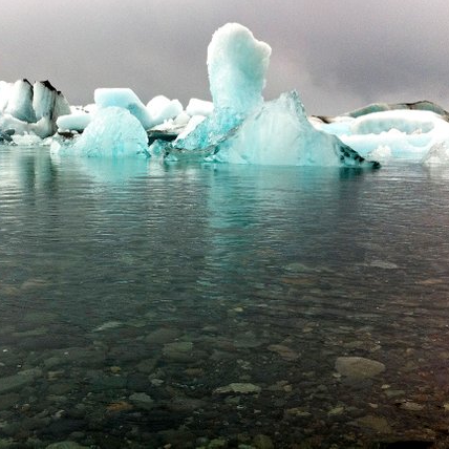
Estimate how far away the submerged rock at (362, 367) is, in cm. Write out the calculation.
Edges: (334, 367), (385, 367)
True size: about 24.9 cm
Size in the image = 385 - 334 = 51 px
Focal length: about 580 px
Depth = focal length * true size / size in the image = 580 * 24.9 / 51 = 283.2 cm
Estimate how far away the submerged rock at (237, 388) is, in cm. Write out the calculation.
Edges: (216, 388), (260, 388)
True size: about 20.2 cm
Size in the image = 260 - 216 = 44 px
Depth = focal length * true size / size in the image = 580 * 20.2 / 44 = 266.3 cm
